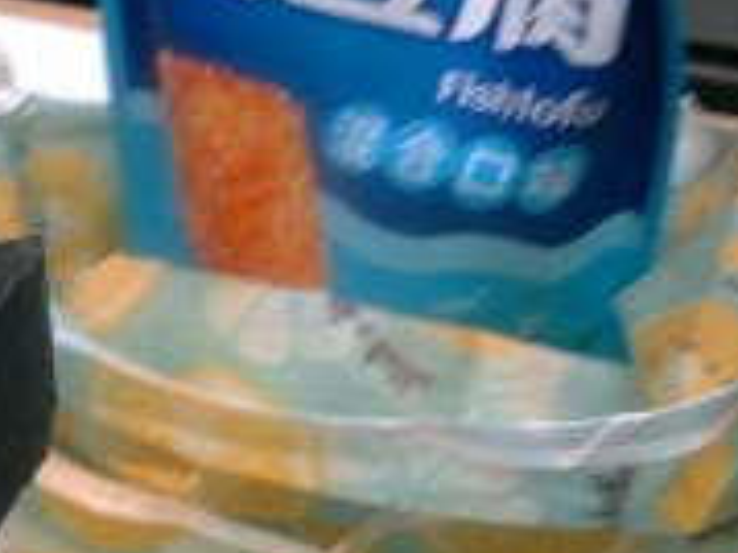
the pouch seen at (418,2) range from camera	19.3cm
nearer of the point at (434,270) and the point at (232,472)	The point at (232,472)
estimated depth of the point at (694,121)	29.6cm
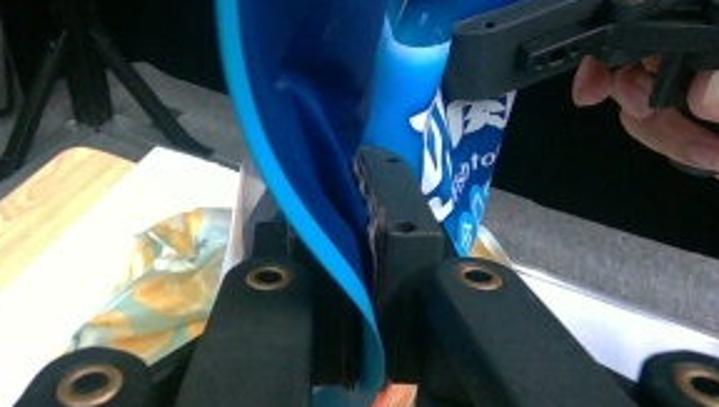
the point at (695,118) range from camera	21.8cm
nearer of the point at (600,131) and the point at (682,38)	The point at (682,38)
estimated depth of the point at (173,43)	141.2cm
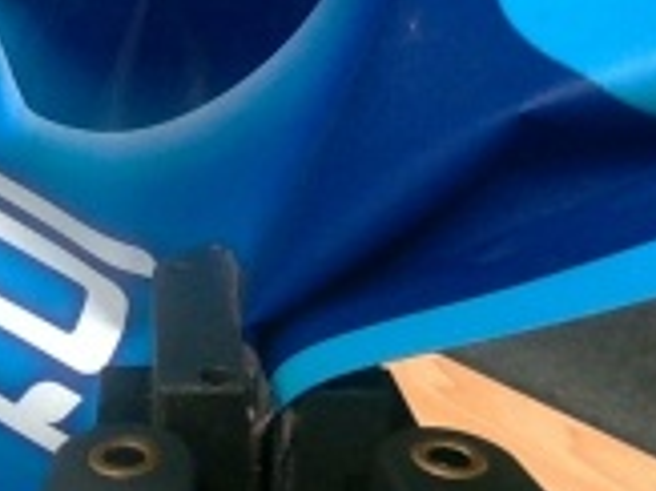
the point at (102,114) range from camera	12.1cm
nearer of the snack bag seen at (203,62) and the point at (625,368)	The snack bag seen at (203,62)
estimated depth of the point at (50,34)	12.0cm
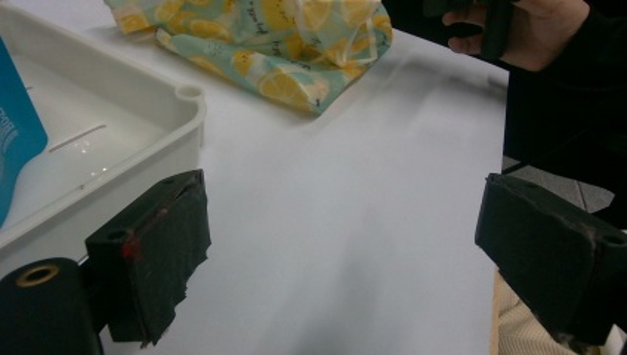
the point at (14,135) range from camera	15.4cm
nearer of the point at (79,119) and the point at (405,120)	The point at (79,119)
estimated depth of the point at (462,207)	22.1cm
